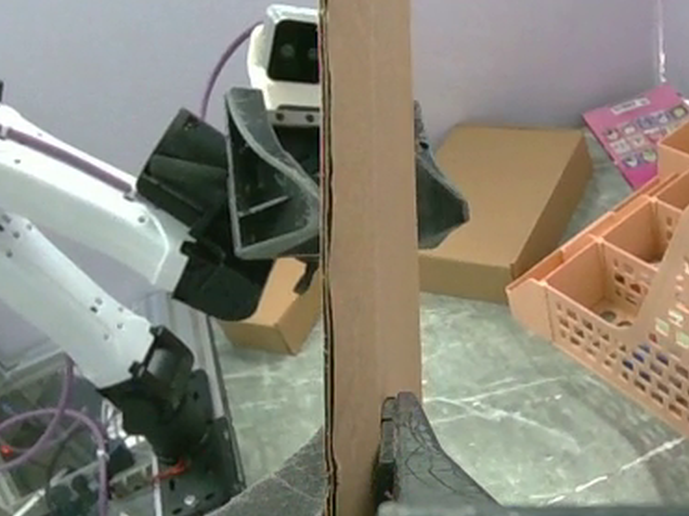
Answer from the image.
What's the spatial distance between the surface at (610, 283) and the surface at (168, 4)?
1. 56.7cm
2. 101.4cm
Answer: 1. 56.7cm
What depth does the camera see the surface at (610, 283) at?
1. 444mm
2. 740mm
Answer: 2. 740mm
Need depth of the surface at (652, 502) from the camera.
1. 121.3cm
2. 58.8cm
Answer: 2. 58.8cm
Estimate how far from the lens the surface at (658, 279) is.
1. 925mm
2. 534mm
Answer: 2. 534mm
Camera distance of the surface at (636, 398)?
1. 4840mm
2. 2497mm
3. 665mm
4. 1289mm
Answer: 3. 665mm
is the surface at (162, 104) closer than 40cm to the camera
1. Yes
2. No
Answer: 2. No
